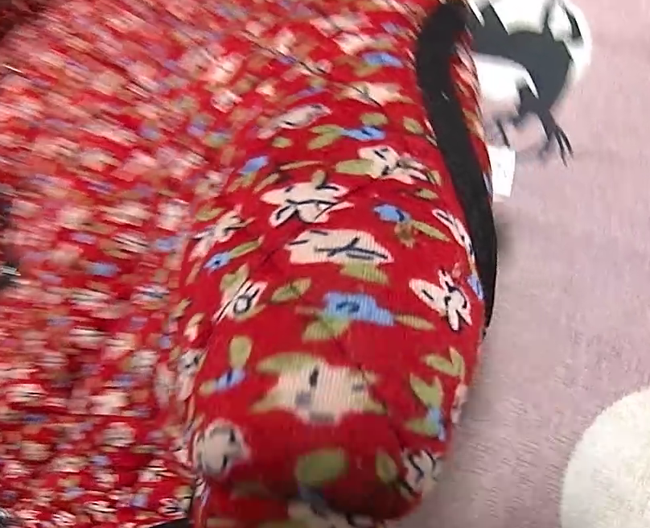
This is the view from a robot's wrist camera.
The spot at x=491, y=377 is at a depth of 18.4 centimetres.
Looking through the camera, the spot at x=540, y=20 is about 21.7 centimetres away.
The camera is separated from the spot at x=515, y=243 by 19.5 centimetres.
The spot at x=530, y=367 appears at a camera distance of 18.0 centimetres.
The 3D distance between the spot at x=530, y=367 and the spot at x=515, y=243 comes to 5.0 centimetres.
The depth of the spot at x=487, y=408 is 18.1 centimetres.
